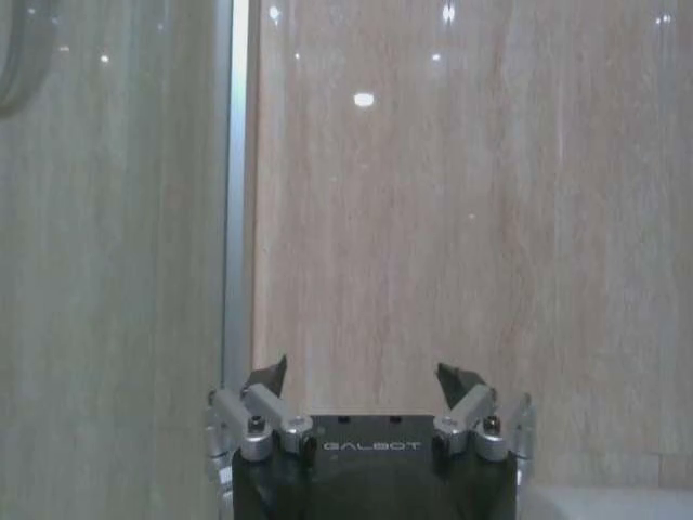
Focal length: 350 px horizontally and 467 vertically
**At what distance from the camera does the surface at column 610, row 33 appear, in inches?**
approximately 20 inches

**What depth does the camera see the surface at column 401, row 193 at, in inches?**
approximately 20 inches

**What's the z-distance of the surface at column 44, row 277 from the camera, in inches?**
approximately 20 inches

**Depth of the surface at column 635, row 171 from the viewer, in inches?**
approximately 19 inches

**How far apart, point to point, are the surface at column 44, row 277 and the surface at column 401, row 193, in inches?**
approximately 21 inches

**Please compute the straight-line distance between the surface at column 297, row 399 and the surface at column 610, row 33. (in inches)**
approximately 23 inches

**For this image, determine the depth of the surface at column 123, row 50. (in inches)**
approximately 21 inches

